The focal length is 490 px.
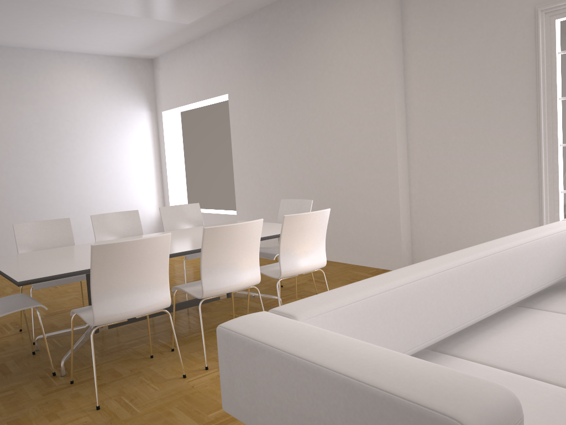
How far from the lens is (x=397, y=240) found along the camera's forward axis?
217 inches

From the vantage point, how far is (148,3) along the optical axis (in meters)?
5.92

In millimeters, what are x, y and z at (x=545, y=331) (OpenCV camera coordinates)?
(1096, 540, 2044)

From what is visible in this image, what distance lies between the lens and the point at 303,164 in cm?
658

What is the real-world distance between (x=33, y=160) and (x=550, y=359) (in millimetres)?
8461

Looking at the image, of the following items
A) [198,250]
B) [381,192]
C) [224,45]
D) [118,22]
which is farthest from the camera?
[224,45]

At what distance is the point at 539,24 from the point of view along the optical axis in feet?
14.0

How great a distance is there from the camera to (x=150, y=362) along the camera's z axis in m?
3.37

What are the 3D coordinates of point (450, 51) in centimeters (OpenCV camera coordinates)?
(171, -153, 498)

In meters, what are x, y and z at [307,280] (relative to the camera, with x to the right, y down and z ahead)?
(0.26, 0.86, 5.38)

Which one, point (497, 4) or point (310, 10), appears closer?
point (497, 4)

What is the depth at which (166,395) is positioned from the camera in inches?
112

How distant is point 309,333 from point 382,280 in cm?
56

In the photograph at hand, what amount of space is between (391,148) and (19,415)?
4212 mm

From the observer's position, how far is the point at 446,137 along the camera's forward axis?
16.8 feet

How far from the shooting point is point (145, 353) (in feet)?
11.6

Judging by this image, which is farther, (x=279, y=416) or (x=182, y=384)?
(x=182, y=384)

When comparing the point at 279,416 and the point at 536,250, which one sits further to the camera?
the point at 536,250

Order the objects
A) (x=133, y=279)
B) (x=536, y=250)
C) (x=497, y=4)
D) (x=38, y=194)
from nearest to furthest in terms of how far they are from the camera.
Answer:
(x=536, y=250), (x=133, y=279), (x=497, y=4), (x=38, y=194)

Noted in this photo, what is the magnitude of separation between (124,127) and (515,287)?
27.5ft

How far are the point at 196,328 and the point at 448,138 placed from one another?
10.3 feet

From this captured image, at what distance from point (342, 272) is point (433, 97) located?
2175 millimetres

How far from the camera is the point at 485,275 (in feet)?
6.77
